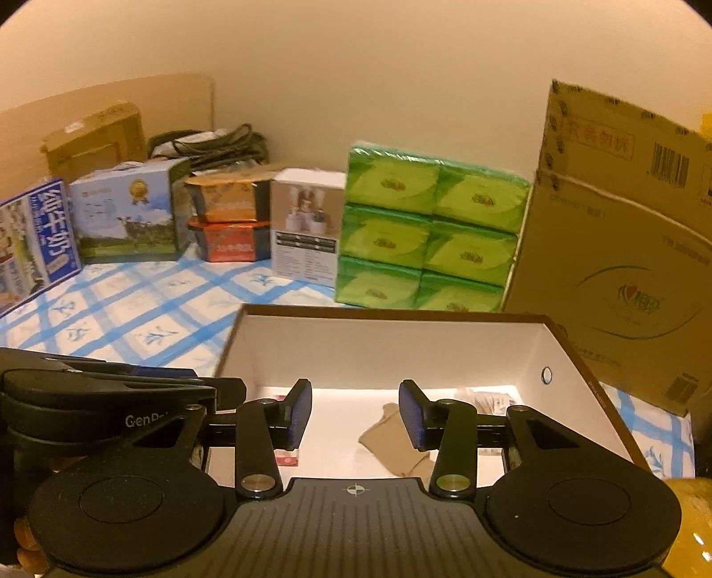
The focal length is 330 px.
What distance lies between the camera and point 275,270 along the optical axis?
1.986ft

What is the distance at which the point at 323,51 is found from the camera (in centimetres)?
97.9

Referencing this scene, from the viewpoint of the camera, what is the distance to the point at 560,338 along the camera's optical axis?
0.322 metres

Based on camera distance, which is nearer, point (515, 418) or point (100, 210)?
point (515, 418)

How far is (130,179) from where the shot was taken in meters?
0.528

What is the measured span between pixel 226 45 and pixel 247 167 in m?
0.807

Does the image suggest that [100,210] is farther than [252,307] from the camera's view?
Yes

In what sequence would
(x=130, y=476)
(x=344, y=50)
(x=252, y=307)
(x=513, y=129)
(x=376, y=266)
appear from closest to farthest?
1. (x=130, y=476)
2. (x=252, y=307)
3. (x=376, y=266)
4. (x=513, y=129)
5. (x=344, y=50)

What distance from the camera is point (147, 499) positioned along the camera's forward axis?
44mm

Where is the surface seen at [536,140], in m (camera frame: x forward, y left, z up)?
(0.758, -0.516, 0.475)

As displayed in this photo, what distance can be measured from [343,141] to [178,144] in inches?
25.77

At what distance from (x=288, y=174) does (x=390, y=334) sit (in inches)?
14.00

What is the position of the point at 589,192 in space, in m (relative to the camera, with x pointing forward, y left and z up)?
(0.329, -0.300, 0.147)

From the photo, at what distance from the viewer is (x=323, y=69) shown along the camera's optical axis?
101.3cm

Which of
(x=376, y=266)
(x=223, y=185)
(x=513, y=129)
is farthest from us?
(x=513, y=129)

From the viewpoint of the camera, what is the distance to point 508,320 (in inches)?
13.59

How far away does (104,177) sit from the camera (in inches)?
20.27

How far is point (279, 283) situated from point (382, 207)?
0.234 meters

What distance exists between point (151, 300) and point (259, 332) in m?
0.315

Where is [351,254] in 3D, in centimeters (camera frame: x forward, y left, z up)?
(51.1, 0.6, 8.1)

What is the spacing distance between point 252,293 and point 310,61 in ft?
3.429

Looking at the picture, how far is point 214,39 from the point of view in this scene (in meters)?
1.186

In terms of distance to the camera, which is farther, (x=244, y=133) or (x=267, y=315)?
(x=244, y=133)
